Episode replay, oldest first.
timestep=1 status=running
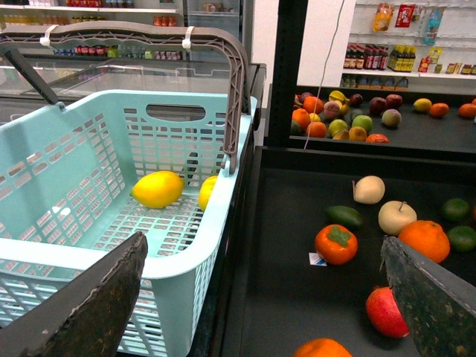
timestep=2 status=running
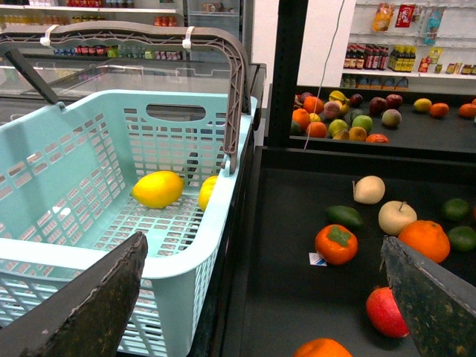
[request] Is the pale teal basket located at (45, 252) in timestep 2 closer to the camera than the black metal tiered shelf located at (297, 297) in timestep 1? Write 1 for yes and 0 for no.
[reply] 1
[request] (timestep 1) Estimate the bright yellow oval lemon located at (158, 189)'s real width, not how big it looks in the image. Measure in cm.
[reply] about 6.7 cm
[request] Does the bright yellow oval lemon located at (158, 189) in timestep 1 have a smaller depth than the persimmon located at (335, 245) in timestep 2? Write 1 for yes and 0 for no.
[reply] 1
